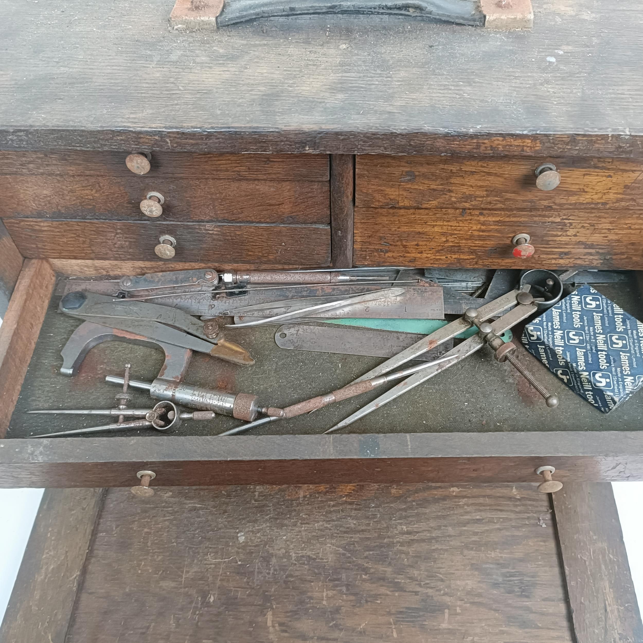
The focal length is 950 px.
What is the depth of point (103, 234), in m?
0.621
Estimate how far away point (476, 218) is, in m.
0.601
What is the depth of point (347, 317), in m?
0.643
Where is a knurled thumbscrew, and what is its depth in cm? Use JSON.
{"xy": [514, 360], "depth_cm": 60.7}
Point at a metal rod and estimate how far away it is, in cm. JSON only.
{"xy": [261, 287], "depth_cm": 65.1}
